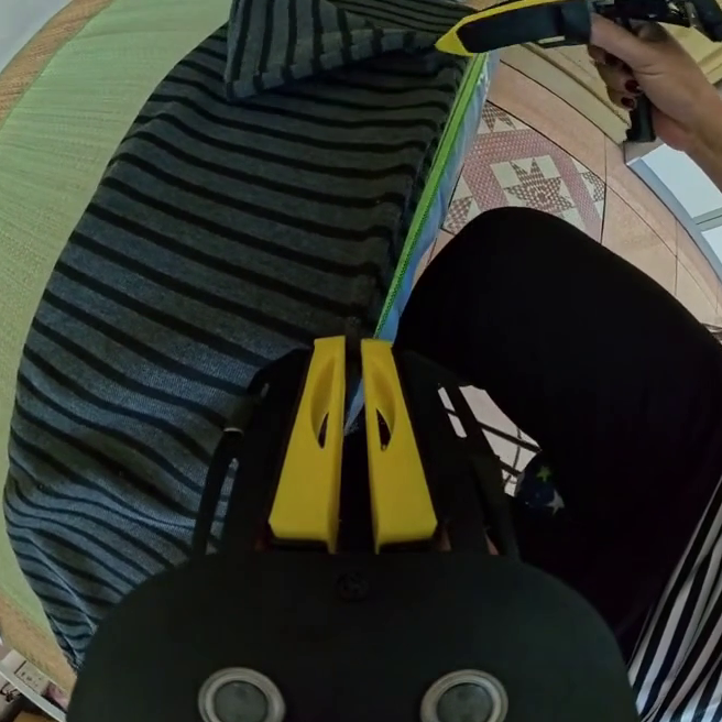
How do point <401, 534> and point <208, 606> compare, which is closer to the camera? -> Point <208, 606>.
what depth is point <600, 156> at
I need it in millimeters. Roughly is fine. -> 969 millimetres.
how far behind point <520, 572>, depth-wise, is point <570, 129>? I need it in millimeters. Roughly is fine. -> 895 millimetres.
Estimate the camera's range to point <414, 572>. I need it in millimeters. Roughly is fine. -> 49 millimetres.
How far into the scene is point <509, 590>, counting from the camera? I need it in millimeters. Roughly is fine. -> 45 millimetres.
